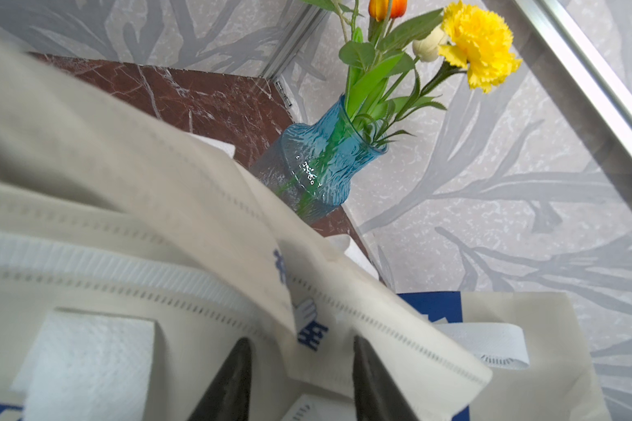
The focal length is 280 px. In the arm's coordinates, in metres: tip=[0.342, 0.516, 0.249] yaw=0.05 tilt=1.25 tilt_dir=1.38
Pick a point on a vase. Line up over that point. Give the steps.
Vase: pixel (314, 158)
Spot straight below the gripper: (302, 349)
Offset right in the picture ≈ 0.088 m
Offset up in the picture ≈ 0.229 m
Picture right, in the arm's axes = (cos(yaw), sin(yaw)) = (cos(0.05), sin(0.05)) = (0.999, 0.050)
Picture up, in the arm's axes = (-sin(yaw), cos(yaw)) = (-0.050, 0.999)
Move = offset right · picture right + offset up · picture up = 0.088 · (0.999, 0.050) + 0.229 · (-0.050, 0.999) = (0.076, 0.233) m
Goal = tip + move = (0.342, 0.516) + (0.076, 0.233) = (0.418, 0.749) m
Length of the move = √(0.076² + 0.233²) = 0.245 m
Lined up before the move (within 0.02 m)? 0.245 ≥ 0.02, so no
